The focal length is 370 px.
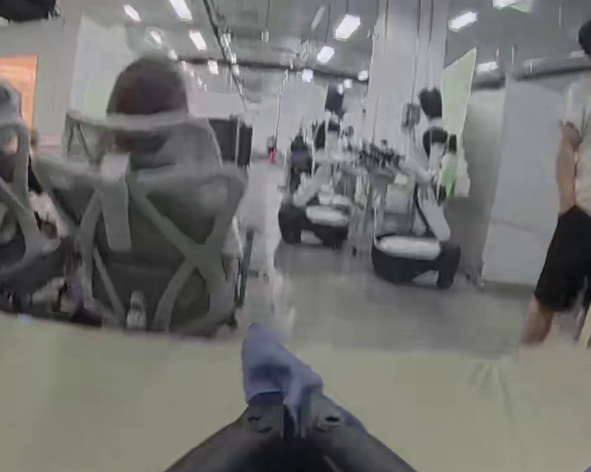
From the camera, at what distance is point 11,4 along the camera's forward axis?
408.5 cm

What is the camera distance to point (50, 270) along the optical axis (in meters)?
1.270

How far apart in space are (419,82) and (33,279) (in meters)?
5.452

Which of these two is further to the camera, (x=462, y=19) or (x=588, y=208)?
(x=462, y=19)

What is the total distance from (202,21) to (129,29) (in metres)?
1.432

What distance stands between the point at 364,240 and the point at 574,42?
648.7cm

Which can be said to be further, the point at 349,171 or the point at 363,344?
the point at 349,171

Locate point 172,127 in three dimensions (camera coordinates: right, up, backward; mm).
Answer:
(-239, 213, -682)

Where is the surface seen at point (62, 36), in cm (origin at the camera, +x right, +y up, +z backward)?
(-378.2, 326.7, -473.8)

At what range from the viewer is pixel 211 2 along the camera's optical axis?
622.0 centimetres

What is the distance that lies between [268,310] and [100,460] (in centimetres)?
169.7

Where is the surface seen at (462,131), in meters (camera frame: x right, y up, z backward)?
(1.661, 1.042, -3.386)

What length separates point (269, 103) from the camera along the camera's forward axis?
676.9cm

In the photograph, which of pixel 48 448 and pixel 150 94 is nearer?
pixel 48 448

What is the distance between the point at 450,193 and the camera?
10.619ft

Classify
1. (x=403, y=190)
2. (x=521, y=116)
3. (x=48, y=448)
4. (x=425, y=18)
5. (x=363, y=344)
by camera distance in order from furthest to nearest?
(x=425, y=18), (x=403, y=190), (x=521, y=116), (x=363, y=344), (x=48, y=448)

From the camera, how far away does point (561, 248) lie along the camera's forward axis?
125.6 centimetres

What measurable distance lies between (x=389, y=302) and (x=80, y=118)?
223.0 centimetres

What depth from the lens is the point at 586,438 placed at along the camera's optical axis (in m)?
0.569

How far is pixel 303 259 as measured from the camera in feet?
10.405

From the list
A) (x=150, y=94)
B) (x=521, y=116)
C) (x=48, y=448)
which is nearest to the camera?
(x=48, y=448)

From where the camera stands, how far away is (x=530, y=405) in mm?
706

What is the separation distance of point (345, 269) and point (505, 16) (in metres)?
5.872
